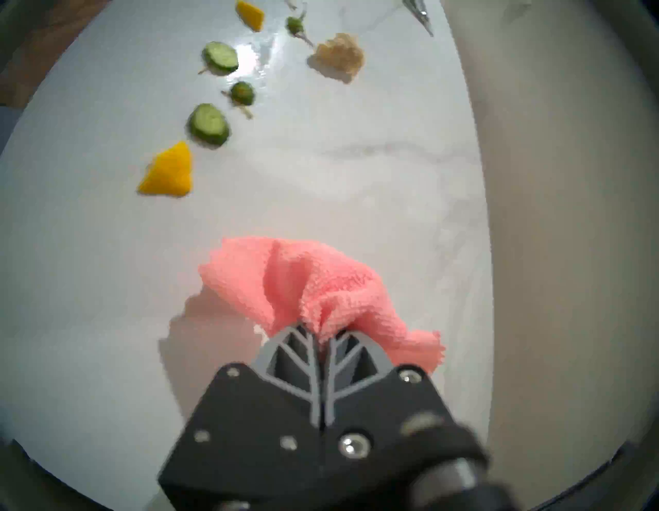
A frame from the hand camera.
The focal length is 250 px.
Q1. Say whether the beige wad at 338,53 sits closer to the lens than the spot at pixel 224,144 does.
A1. No

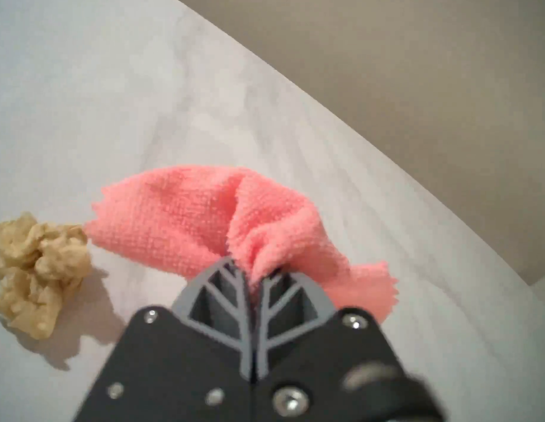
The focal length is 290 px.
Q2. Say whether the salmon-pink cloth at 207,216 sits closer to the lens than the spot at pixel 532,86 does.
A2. Yes

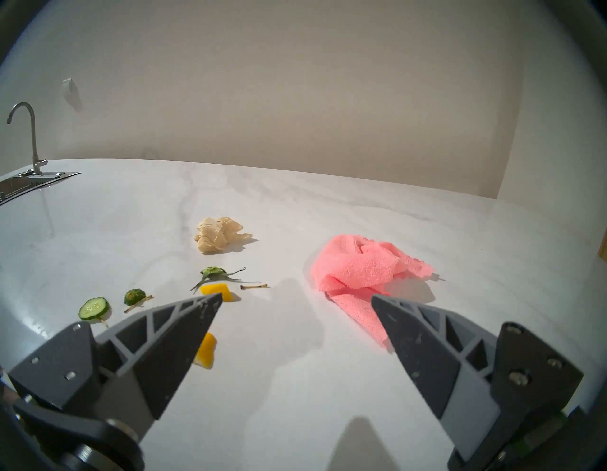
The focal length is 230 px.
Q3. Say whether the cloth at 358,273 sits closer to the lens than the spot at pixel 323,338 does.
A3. No

